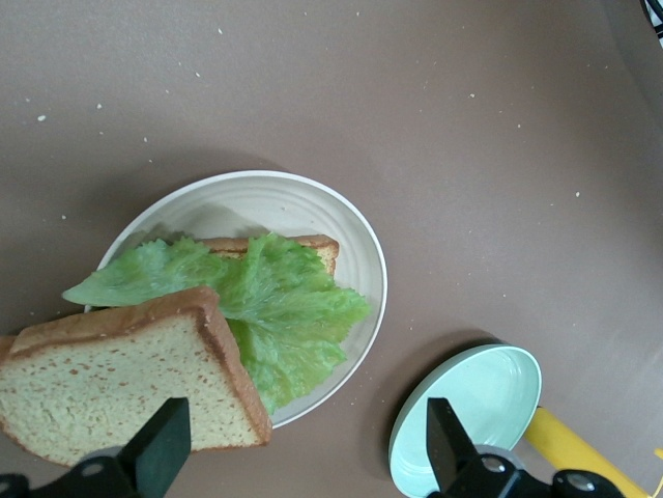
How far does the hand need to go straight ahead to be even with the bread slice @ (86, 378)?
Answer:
0.048 meters
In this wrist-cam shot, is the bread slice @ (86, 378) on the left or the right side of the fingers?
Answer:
Left
